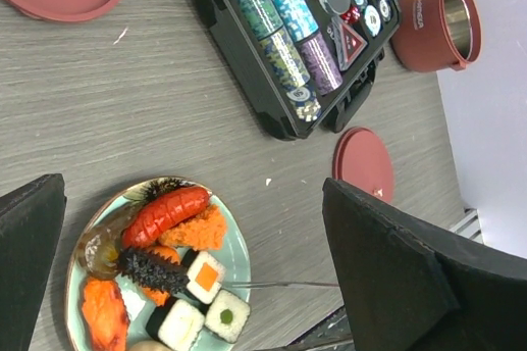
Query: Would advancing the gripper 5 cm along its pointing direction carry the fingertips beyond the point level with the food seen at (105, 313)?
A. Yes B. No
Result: A
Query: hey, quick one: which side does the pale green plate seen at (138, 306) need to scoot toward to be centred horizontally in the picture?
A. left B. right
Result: B
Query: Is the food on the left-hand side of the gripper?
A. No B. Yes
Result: B
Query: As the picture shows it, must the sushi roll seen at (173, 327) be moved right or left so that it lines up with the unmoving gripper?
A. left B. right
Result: B
